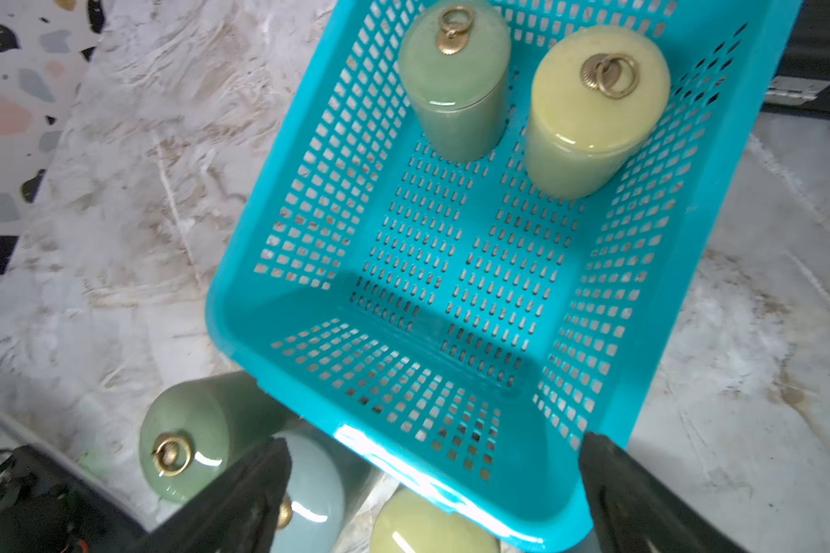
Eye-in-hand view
Q: gap between jaw tips and the canister near (x=456, y=41), in centimeters?
A: 22.3 cm
Q: does the tool need to go right to center on the teal basket near (x=450, y=312)
A: yes
Q: What is the projected distance from the fingertips to the teal basket near (x=450, y=312) along the approach direction, in centimeters?
A: 17.4 cm
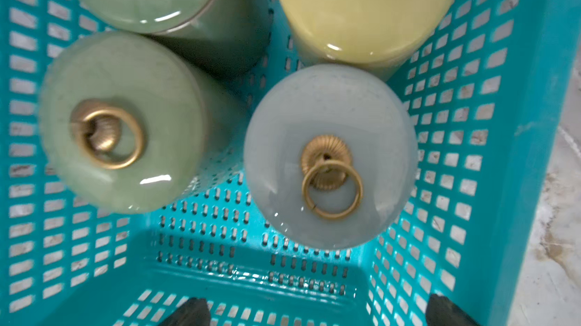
Q: gap between jaw tips and the canister near (x=143, y=126), in centimeters?
A: 10.4 cm
Q: What is the projected distance from the fingertips to the teal basket near (x=318, y=316) along the approach direction, in centimeters?
A: 6.1 cm
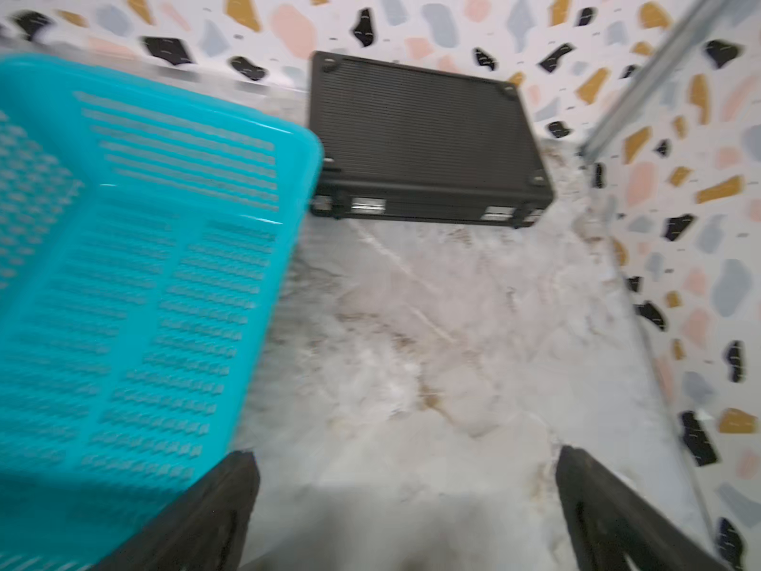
Q: gap between jaw tips and the teal basket near (x=135, y=191), in centimeters?
A: 39.8 cm
Q: What is the projected distance from the fingertips to the black case near (x=426, y=137) along the approach direction, in centimeters?
A: 35.2 cm
